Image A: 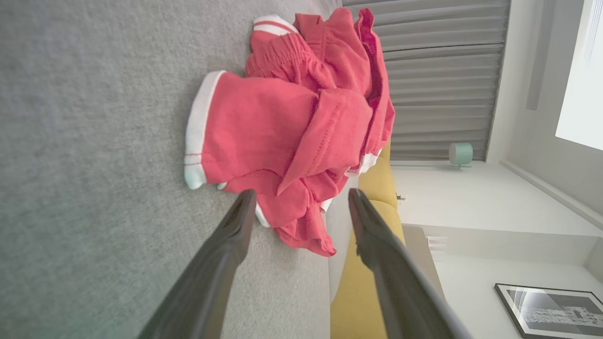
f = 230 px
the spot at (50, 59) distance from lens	6.3 cm.
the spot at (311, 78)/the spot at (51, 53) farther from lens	The spot at (311, 78).
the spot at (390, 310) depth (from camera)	6.4 cm.
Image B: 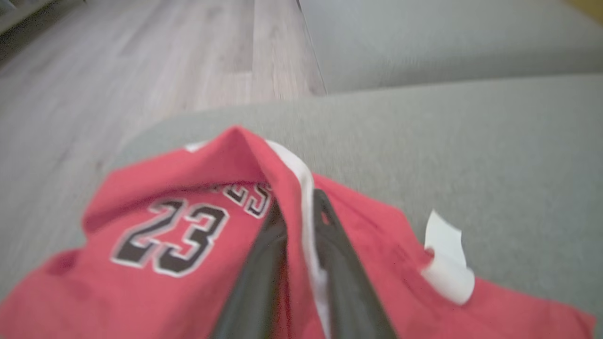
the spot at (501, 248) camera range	15.8 cm.
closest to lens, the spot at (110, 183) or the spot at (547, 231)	The spot at (110, 183).
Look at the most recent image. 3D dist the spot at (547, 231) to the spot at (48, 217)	108.0 cm.
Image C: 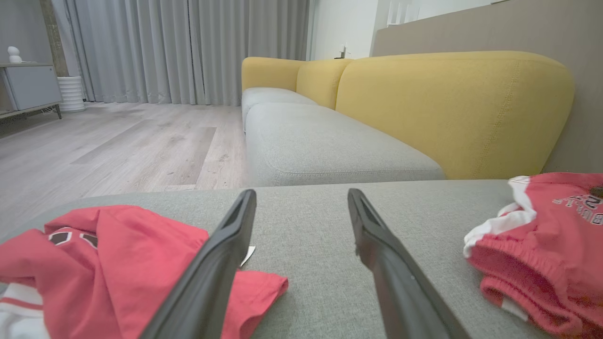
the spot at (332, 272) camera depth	22.6 cm.
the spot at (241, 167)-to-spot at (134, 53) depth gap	146.2 cm.
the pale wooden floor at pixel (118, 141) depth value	166.6 cm.
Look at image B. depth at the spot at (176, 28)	135.3 cm.
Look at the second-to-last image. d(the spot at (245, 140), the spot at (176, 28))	171.0 cm.
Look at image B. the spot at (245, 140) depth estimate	10.1 cm.
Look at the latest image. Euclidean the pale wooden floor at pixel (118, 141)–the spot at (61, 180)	66.8 cm.
